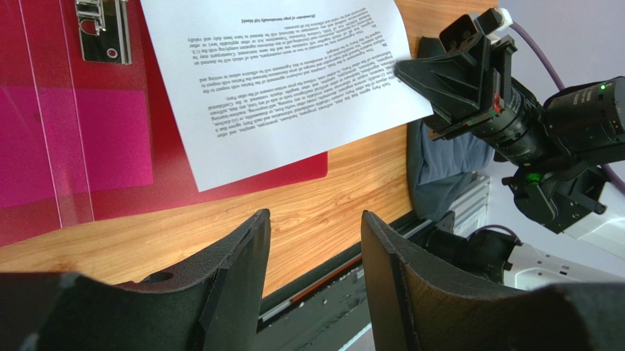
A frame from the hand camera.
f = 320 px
gap fingertips the metal clip at (103, 16) (cm): 19.7
the top sheet at (283, 86) horizontal side vs hand: left
the top sheet at (283, 86) approach-axis distance ahead of gripper (cm): 14.8
